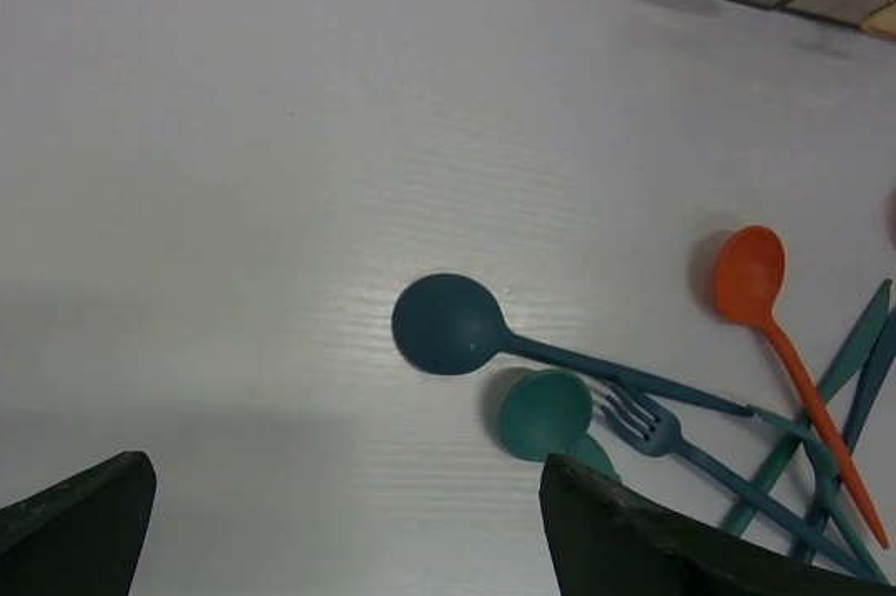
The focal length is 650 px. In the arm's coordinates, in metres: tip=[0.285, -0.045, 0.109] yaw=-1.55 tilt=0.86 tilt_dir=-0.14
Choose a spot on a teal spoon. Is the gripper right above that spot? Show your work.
Teal spoon: pixel (856, 346)
Going straight down, the gripper lands at: (302, 425)
Offset right in the picture ≈ 0.263 m
Offset up in the picture ≈ 0.032 m
Picture right, in the arm's axes = (cos(yaw), sin(yaw)) = (cos(-1.55), sin(-1.55)) = (0.021, -1.000)
Picture up, in the arm's axes = (-sin(yaw), cos(yaw)) = (1.000, 0.021)
Move = offset right × picture right + offset up × picture up = 0.263 × (0.021, -1.000) + 0.032 × (1.000, 0.021) = (0.038, -0.262) m
Goal = tip + move = (0.285, -0.045) + (0.038, -0.262) = (0.323, -0.307) m
Length of the move = √(0.038² + (-0.262)²) = 0.265 m
Lined up (within 0.02 m)? 0.265 ≥ 0.02, so no
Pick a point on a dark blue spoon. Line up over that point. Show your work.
Dark blue spoon: pixel (451, 327)
Going straight down, the gripper lands at: (302, 425)
Offset right in the picture ≈ 0.060 m
Offset up in the picture ≈ 0.039 m
Picture right, in the arm's axes = (cos(yaw), sin(yaw)) = (cos(-1.55), sin(-1.55)) = (0.021, -1.000)
Picture up, in the arm's axes = (-sin(yaw), cos(yaw)) = (1.000, 0.021)
Move = offset right × picture right + offset up × picture up = 0.060 × (0.021, -1.000) + 0.039 × (1.000, 0.021) = (0.040, -0.059) m
Goal = tip + move = (0.285, -0.045) + (0.040, -0.059) = (0.325, -0.104) m
Length of the move = √(0.040² + (-0.059)²) = 0.071 m
Lined up already (within 0.02 m)? 0.071 ≥ 0.02, so no
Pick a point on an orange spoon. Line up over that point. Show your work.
Orange spoon: pixel (750, 269)
Going straight down, the gripper lands at: (302, 425)
Offset right in the picture ≈ 0.197 m
Offset up in the picture ≈ 0.065 m
Picture right, in the arm's axes = (cos(yaw), sin(yaw)) = (cos(-1.55), sin(-1.55)) = (0.021, -1.000)
Picture up, in the arm's axes = (-sin(yaw), cos(yaw)) = (1.000, 0.021)
Move = offset right × picture right + offset up × picture up = 0.197 × (0.021, -1.000) + 0.065 × (1.000, 0.021) = (0.069, -0.196) m
Goal = tip + move = (0.285, -0.045) + (0.069, -0.196) = (0.354, -0.241) m
Length of the move = √(0.069² + (-0.196)²) = 0.208 m
Lined up already (within 0.02 m)? 0.208 ≥ 0.02, so no
